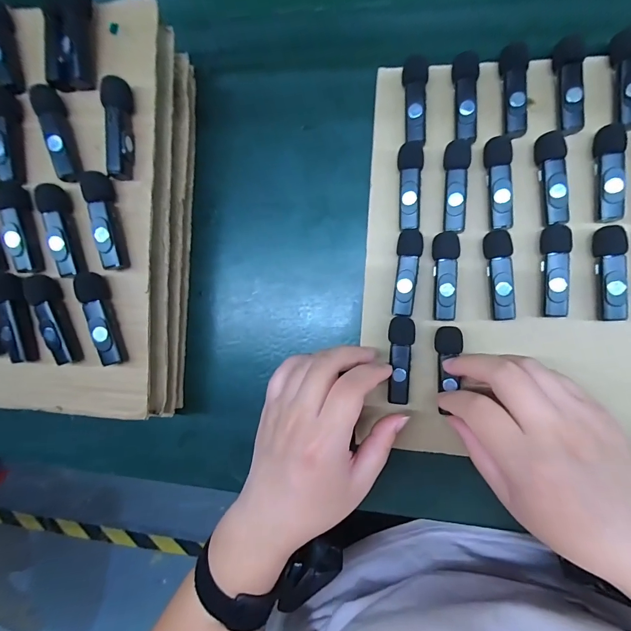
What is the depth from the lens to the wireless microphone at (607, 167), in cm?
24.9
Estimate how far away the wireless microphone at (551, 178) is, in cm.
25.6
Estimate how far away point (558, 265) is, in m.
0.248
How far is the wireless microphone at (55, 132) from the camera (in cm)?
24.5
